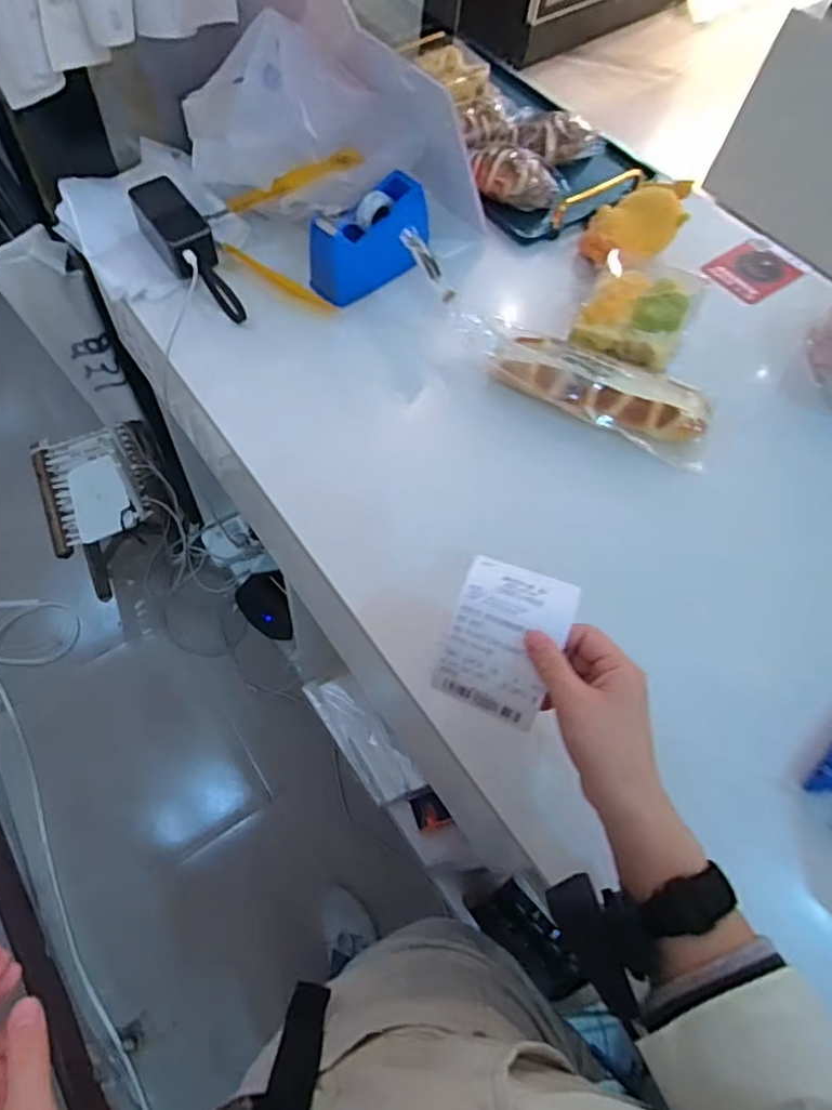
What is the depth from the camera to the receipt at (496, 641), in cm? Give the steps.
Opposite edges: (530, 570), (479, 710)
Real span parallel to the image plane ≈ 10.7 cm
Span in the image = √((530 − 479)² + (710 − 570)²) = 149 px
Focal length ≈ 640 px
Distance from the camera = focal length × real span ÷ span in the image = 640 × 10.7 ÷ 149 = 46.0 cm
